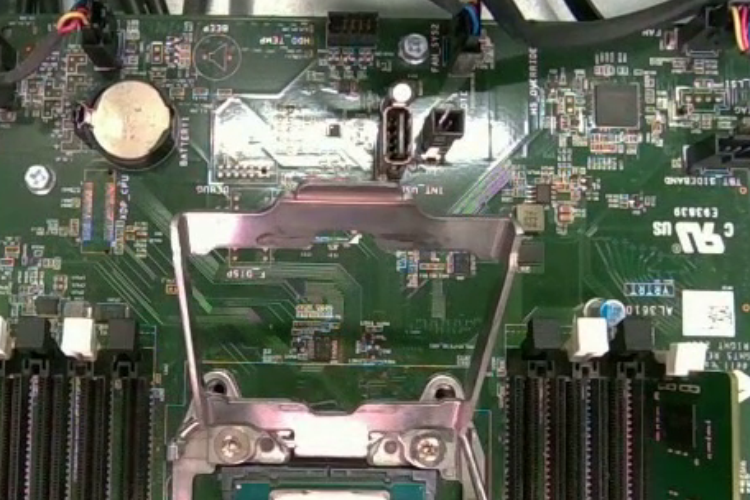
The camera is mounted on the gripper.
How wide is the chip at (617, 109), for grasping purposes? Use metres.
0.011

